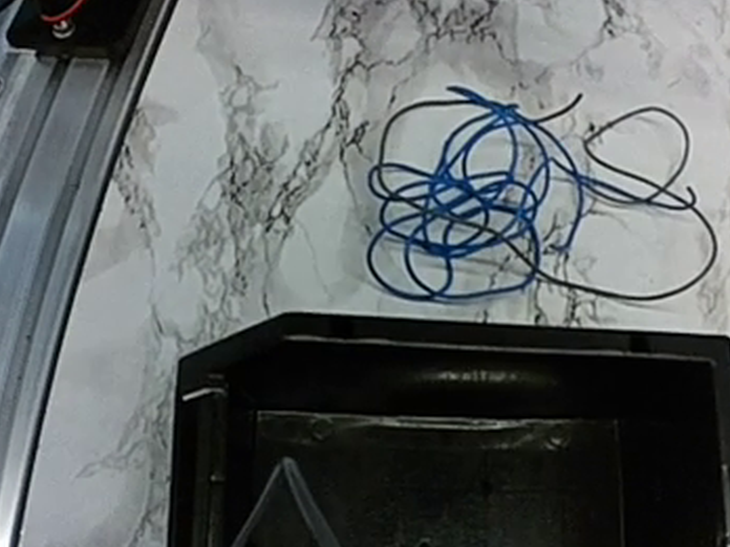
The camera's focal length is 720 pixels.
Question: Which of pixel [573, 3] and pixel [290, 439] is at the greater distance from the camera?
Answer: pixel [573, 3]

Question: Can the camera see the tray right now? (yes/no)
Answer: yes

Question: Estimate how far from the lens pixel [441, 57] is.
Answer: roughly 34.6 centimetres

